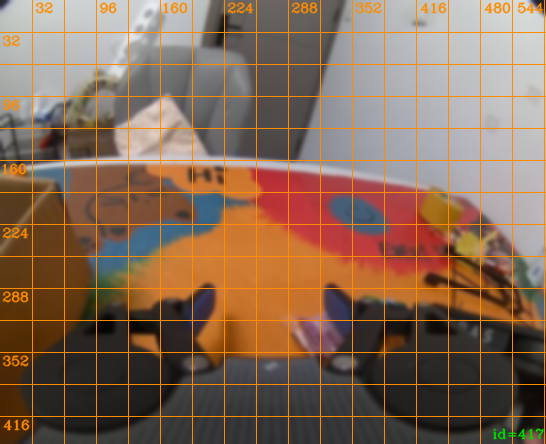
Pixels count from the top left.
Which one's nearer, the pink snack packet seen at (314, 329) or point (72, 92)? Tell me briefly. That's the pink snack packet seen at (314, 329).
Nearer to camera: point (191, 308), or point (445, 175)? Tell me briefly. point (191, 308)
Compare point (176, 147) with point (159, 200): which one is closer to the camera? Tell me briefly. point (159, 200)
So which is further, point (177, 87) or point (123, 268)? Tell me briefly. My answer is point (177, 87).
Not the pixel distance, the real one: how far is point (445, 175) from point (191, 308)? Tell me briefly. It comes to 37.4in.
